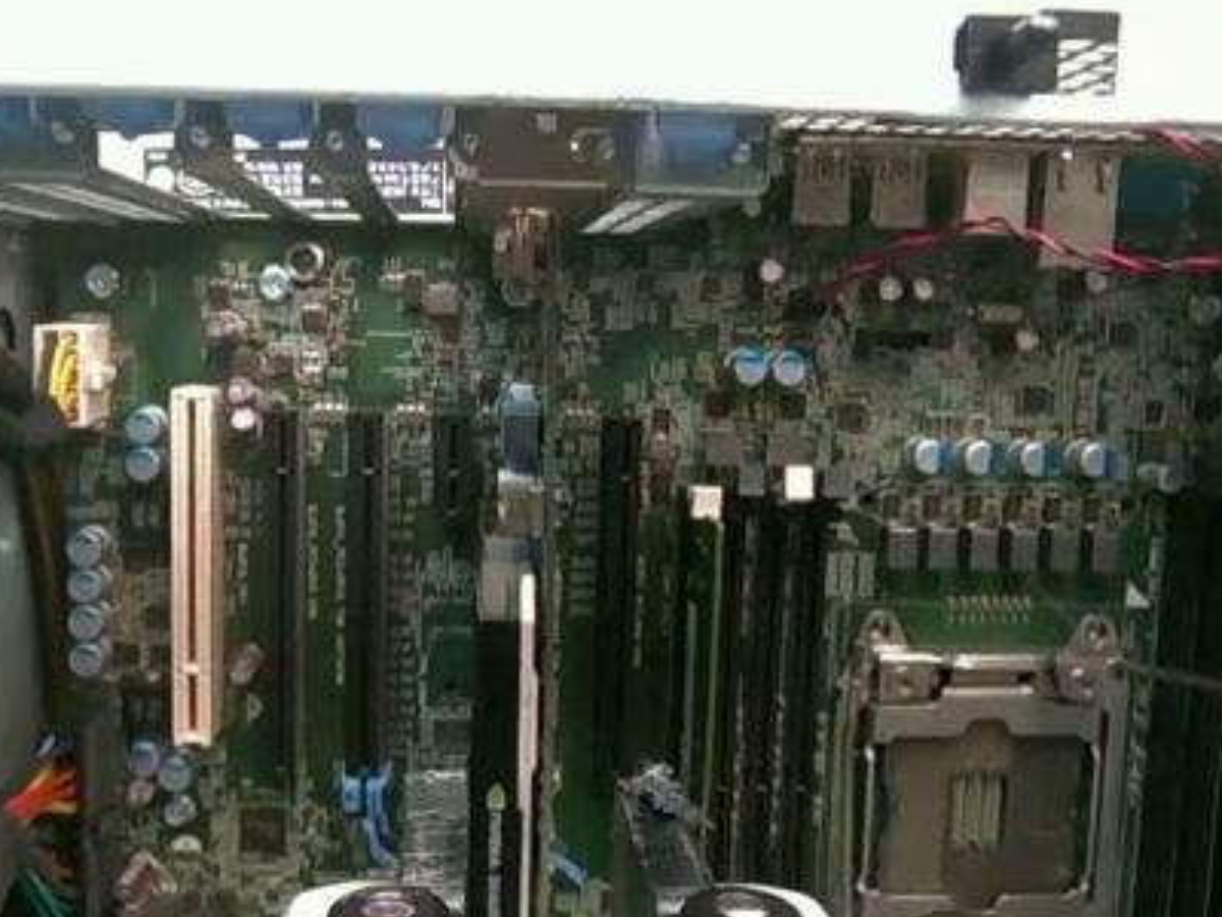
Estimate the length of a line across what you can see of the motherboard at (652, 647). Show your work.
Actual size ~ 26.5 cm
Opposite edges: (116, 712), (1162, 586)
Size in pixels = sqrt((1162 - 116)**2 + (712 - 586)**2) = 1054 px
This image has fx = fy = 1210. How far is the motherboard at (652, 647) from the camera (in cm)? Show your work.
Depth = focal length * actual size / size in pixels = 1210 * 26.5 / 1054 = 30.4 cm
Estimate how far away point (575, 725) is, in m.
0.301
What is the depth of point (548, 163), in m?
0.177
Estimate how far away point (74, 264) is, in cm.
28.9
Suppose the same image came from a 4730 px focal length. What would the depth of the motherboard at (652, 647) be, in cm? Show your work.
Depth = focal length * actual size / size in pixels = 4730 * 26.5 / 1054 = 118.9 cm
